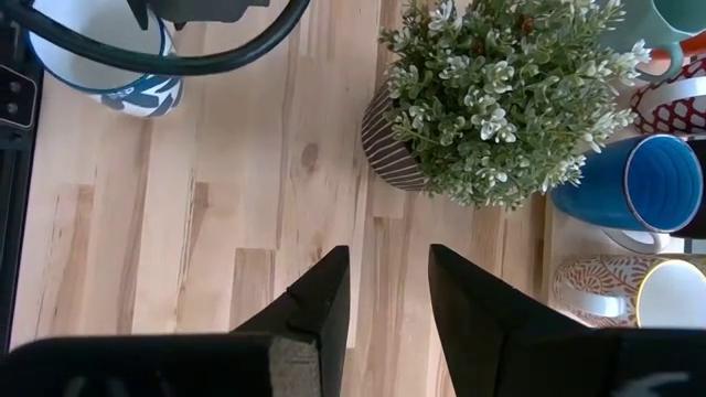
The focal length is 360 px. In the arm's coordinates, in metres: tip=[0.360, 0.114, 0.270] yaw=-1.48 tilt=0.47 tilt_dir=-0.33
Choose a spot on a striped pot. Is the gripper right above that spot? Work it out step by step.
Striped pot: at (393, 163)
Where the gripper would land: (316, 234)
Gap right in the picture ≈ 0.064 m
Gap up in the picture ≈ 0.066 m
Picture right, in the arm's axes = (cos(yaw), sin(yaw)) = (cos(-1.48), sin(-1.48)) = (0.091, -0.996)
Picture up, in the arm's axes = (-sin(yaw), cos(yaw)) = (0.996, 0.091)
Move = gap right * picture right + gap up * picture up = 0.064 * (0.091, -0.996) + 0.066 * (0.996, 0.091) = (0.072, -0.058) m
Target = tip + move = (0.360, 0.114) + (0.072, -0.058) = (0.432, 0.056) m
Length of the move = sqrt(0.072^2 + (-0.058)^2) = 0.092 m
Lined up (within 0.02 m)? 0.092 >= 0.02, so no
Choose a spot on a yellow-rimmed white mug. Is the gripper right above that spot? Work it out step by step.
Yellow-rimmed white mug: at (619, 290)
Where the gripper would land: (316, 234)
Gap right in the picture ≈ 0.255 m
Gap up in the picture ≈ -0.047 m
Picture right, in the arm's axes = (cos(yaw), sin(yaw)) = (cos(-1.48), sin(-1.48)) = (0.091, -0.996)
Picture up, in the arm's axes = (-sin(yaw), cos(yaw)) = (0.996, 0.091)
Move = gap right * picture right + gap up * picture up = 0.255 * (0.091, -0.996) + (-0.047) * (0.996, 0.091) = (-0.024, -0.258) m
Target = tip + move = (0.360, 0.114) + (-0.024, -0.258) = (0.336, -0.144) m
Length of the move = sqrt((-0.024)^2 + (-0.258)^2) = 0.259 m
Lined up (within 0.02 m)? 0.259 >= 0.02, so no
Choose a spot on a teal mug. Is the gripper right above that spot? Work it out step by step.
Teal mug: at (663, 21)
Where the gripper would land: (316, 234)
Gap right in the picture ≈ 0.300 m
Gap up in the picture ≈ 0.195 m
Picture right, in the arm's axes = (cos(yaw), sin(yaw)) = (cos(-1.48), sin(-1.48)) = (0.091, -0.996)
Picture up, in the arm's axes = (-sin(yaw), cos(yaw)) = (0.996, 0.091)
Move = gap right * picture right + gap up * picture up = 0.300 * (0.091, -0.996) + 0.195 * (0.996, 0.091) = (0.222, -0.281) m
Target = tip + move = (0.360, 0.114) + (0.222, -0.281) = (0.582, -0.167) m
Length of the move = sqrt(0.222^2 + (-0.281)^2) = 0.358 m
Lined up (within 0.02 m)? 0.358 >= 0.02, so no
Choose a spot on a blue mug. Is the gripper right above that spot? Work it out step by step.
Blue mug: at (638, 192)
Where the gripper would land: (316, 234)
Gap right in the picture ≈ 0.318 m
Gap up in the picture ≈ 0.043 m
Picture right, in the arm's axes = (cos(yaw), sin(yaw)) = (cos(-1.48), sin(-1.48)) = (0.091, -0.996)
Picture up, in the arm's axes = (-sin(yaw), cos(yaw)) = (0.996, 0.091)
Move = gap right * picture right + gap up * picture up = 0.318 * (0.091, -0.996) + 0.043 * (0.996, 0.091) = (0.072, -0.313) m
Target = tip + move = (0.360, 0.114) + (0.072, -0.313) = (0.432, -0.199) m
Length of the move = sqrt(0.072^2 + (-0.313)^2) = 0.321 m
Lined up (within 0.02 m)? 0.321 >= 0.02, so no
